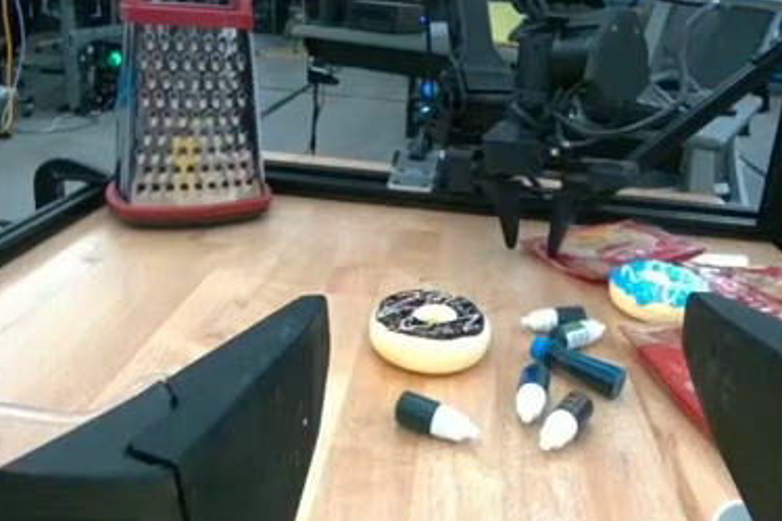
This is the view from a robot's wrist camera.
A point further along the ray from the red snack packet near (609, 244) past the donut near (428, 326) lies on which side of the donut, left or right? Answer: Left
If a box is put right beside the donut on its right-hand side in the picture, is it horizontally closer to the red snack packet near (609, 244) than the donut is? Answer: Yes
If you crop this photo from the top edge downward, is the donut the last of the two to be cut away, compared with the red snack packet near (609, 244)? Answer: Yes
Would a student be correct in claiming the camera is closer to the red snack packet near (609, 244) than to the donut? Answer: No
Starting at the camera, which would the arm touch after the longer straight move, the donut or the red snack packet near (609, 244)? Answer: The red snack packet
